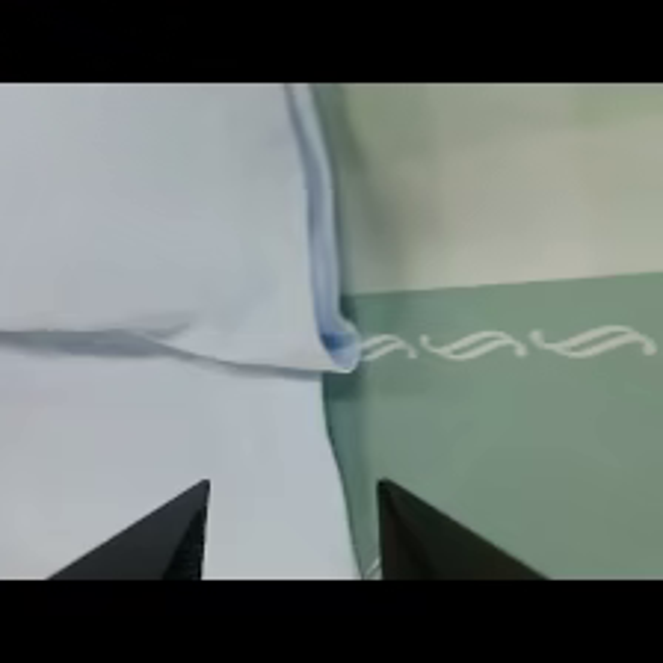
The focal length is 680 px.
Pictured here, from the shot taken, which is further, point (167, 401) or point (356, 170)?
point (167, 401)

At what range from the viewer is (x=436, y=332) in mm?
227

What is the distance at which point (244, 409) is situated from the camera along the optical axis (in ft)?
0.939

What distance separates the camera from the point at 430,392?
23.5 centimetres

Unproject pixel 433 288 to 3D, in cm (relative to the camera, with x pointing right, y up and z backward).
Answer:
(4.8, 2.6, -22.5)

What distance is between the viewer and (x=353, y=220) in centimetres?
23.4

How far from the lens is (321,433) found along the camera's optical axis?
0.266 meters

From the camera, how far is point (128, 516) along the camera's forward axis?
0.350 m

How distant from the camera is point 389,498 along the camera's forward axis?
180 mm

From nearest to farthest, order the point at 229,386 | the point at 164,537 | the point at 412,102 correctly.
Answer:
the point at 164,537 → the point at 412,102 → the point at 229,386

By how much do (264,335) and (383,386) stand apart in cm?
5.2

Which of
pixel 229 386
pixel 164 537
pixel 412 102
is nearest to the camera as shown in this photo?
pixel 164 537

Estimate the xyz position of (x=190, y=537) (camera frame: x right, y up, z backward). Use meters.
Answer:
(-0.024, -0.042, -0.168)

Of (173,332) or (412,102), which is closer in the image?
(412,102)

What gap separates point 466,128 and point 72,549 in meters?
0.300

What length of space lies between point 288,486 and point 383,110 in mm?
151

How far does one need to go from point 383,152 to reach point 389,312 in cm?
5.3

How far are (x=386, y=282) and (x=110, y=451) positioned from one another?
0.591 ft

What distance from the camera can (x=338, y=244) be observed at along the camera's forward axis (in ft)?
0.784

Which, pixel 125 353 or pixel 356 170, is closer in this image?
pixel 356 170

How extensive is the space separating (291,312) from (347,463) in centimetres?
6.2

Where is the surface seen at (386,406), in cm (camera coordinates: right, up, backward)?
(3.6, -1.4, -24.6)

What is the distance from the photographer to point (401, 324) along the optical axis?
234 mm
